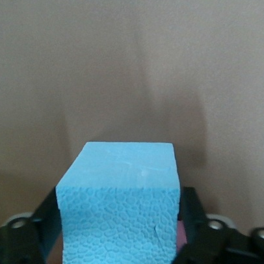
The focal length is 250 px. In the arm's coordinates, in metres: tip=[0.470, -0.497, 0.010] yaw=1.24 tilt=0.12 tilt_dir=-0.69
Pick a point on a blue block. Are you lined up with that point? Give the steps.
Blue block: at (118, 205)
Where the gripper would land: (124, 205)
Error right in the picture: about 0.004 m
Error up in the picture: about 0.029 m
Picture right, in the arm's axes = (cos(yaw), sin(yaw)) = (cos(1.24), sin(1.24)) = (0.325, 0.946)
Picture up, in the arm's axes = (-sin(yaw), cos(yaw)) = (-0.946, 0.325)
Move = error right * picture right + error up * picture up = 0.004 * (0.325, 0.946) + 0.029 * (-0.946, 0.325) = (-0.026, 0.013) m
Goal = tip + move = (0.470, -0.497) + (-0.026, 0.013) = (0.444, -0.484) m
Distance to move = sqrt((-0.026)^2 + 0.013^2) = 0.029 m
Lined up (within 0.02 m)? 0.029 >= 0.02, so no
